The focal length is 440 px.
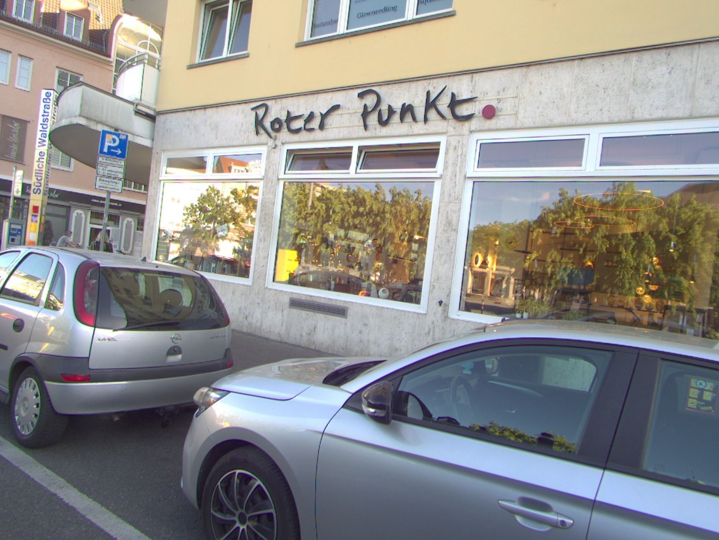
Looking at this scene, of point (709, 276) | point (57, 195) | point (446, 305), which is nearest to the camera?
point (446, 305)

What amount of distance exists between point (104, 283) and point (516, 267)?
974 cm

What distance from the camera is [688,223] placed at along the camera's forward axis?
1100cm

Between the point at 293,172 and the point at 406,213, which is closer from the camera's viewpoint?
the point at 293,172

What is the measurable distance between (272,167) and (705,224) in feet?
28.1

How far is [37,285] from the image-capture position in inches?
142

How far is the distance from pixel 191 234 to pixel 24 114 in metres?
18.7

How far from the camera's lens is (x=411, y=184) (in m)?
7.19

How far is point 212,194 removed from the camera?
37.7 ft

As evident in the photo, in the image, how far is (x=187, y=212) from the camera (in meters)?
11.0

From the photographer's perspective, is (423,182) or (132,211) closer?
(423,182)

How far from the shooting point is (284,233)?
8.52m

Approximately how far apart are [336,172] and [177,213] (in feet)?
16.2

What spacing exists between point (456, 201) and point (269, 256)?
369 cm

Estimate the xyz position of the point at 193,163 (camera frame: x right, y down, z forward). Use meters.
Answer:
(-4.11, -2.53, 11.17)

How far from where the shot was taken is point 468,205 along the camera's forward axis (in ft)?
20.9

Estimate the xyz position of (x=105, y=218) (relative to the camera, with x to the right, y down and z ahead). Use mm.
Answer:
(-14253, -2792, 25441)

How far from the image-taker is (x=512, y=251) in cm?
1125

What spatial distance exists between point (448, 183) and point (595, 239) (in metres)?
10.3

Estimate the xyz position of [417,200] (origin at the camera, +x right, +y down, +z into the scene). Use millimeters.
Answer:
(1536, -1732, 11638)

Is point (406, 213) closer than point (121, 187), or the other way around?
point (121, 187)

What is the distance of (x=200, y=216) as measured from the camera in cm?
1127

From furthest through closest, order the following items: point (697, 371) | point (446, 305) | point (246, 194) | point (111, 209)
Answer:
1. point (111, 209)
2. point (246, 194)
3. point (446, 305)
4. point (697, 371)
